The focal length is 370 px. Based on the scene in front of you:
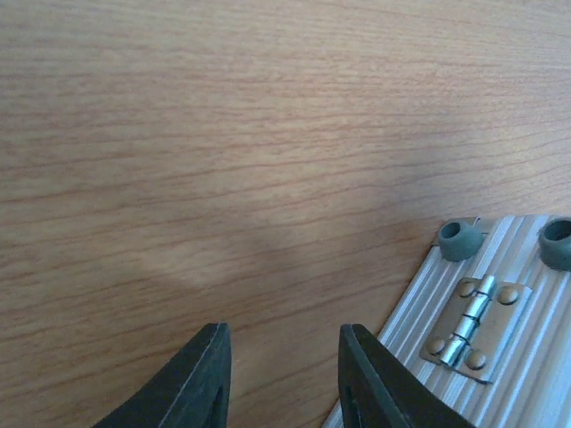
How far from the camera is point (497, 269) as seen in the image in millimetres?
115

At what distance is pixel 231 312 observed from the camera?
105mm

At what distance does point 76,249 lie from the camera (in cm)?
8.5

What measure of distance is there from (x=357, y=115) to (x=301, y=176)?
3.2 centimetres

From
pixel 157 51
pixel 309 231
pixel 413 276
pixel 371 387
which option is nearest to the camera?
pixel 371 387

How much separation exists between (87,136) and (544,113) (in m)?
0.213

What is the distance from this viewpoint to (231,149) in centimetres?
10.4

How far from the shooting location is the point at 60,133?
83mm

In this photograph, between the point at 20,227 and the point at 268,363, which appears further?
the point at 268,363

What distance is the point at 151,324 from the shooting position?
3.68 inches

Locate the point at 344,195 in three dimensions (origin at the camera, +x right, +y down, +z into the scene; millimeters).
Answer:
(20, -6, 124)

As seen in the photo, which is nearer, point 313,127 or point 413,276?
point 313,127

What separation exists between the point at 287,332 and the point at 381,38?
0.349ft

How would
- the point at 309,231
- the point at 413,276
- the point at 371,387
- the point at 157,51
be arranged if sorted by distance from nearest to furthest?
the point at 371,387 → the point at 157,51 → the point at 309,231 → the point at 413,276

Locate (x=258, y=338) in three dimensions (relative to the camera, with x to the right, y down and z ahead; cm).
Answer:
(-0.8, 3.7, 10.9)

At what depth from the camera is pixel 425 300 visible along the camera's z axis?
0.416 ft

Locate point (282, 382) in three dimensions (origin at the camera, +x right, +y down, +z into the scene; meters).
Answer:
(-0.001, 0.052, 0.114)

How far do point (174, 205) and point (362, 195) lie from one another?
0.211 feet

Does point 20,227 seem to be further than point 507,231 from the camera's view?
No

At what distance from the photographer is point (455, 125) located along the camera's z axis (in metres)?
0.154

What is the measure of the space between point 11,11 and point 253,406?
11.6cm

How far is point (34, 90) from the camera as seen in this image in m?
0.080
